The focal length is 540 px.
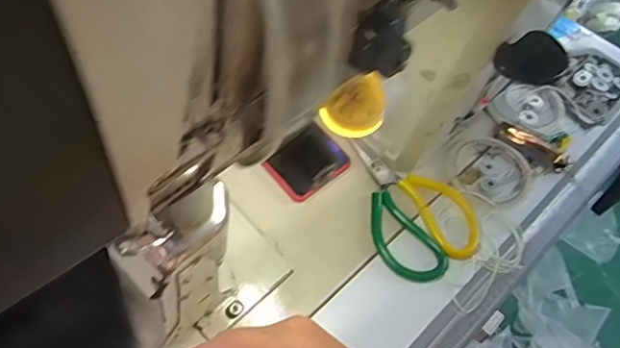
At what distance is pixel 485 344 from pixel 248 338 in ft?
3.474

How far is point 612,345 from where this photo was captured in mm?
1296

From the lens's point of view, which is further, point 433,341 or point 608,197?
point 608,197

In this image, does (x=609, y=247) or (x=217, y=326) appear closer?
(x=217, y=326)

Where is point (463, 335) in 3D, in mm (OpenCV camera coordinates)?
(147, 153, 516)

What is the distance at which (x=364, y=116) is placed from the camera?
0.905ft

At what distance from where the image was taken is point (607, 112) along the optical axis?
66.2 centimetres

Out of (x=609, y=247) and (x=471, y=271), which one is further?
(x=609, y=247)

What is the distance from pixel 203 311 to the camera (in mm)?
471

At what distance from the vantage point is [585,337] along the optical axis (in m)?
1.289

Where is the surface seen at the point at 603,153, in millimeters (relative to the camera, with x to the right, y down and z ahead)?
(342, -24, 633)

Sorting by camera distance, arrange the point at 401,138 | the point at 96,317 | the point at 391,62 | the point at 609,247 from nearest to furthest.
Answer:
the point at 391,62, the point at 96,317, the point at 401,138, the point at 609,247

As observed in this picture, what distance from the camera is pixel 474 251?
0.542 m

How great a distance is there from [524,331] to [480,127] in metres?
0.831

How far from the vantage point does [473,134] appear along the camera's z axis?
0.627 m

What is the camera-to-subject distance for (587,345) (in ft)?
4.172

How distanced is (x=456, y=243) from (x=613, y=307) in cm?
105.5

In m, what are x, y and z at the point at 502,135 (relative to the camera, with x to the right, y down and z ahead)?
(0.220, -0.044, 0.620)

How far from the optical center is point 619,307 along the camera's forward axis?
1358mm

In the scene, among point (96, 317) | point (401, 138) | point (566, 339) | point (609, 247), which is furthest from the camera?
point (609, 247)

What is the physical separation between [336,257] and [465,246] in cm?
12.7

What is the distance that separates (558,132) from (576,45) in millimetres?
176

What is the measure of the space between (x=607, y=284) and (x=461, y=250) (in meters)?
1.069
